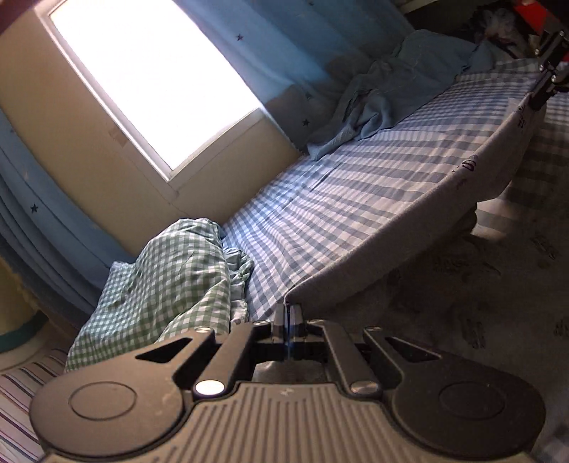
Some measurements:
(1) Quick check: how far is the point at (270, 89) from the point at (266, 231) in cm?
Solution: 68.8 cm.
(2) From the camera's point of view, which is nearer: the point at (270, 89) or the point at (393, 96)?
Solution: The point at (393, 96).
(3) The crumpled blue cloth at (391, 96) — depth in cm?
Solution: 84.4 cm.
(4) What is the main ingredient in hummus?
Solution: The main ingredient in hummus is chickpeas.
(5) Tell me how far it is between the point at (169, 184) and the crumpled blue cloth at (391, 96). (in cm)
Solution: 97.4 cm.
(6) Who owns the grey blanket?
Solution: I can't tell from the photo who owns the blanket.
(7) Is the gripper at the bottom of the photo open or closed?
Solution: The gripper is closed.
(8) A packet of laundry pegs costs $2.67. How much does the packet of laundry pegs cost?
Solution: The packet of laundry pegs costs $2.67.
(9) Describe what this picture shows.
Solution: A black gripper holds the edge of a grey blanket over a bed with checked bedding, next to a bright window with blue curtains.
